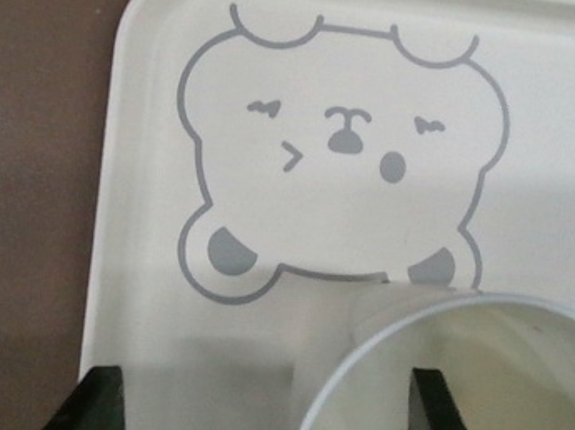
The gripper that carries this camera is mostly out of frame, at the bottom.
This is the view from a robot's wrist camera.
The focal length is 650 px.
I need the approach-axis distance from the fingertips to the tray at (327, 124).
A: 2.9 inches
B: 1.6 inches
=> B
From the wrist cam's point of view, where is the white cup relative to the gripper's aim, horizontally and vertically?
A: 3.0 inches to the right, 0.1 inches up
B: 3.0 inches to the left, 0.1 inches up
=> A
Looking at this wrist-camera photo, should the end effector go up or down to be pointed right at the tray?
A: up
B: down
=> A
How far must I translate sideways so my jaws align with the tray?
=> 0.7 inches to the right.
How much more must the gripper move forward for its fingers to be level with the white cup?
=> 0.6 inches.
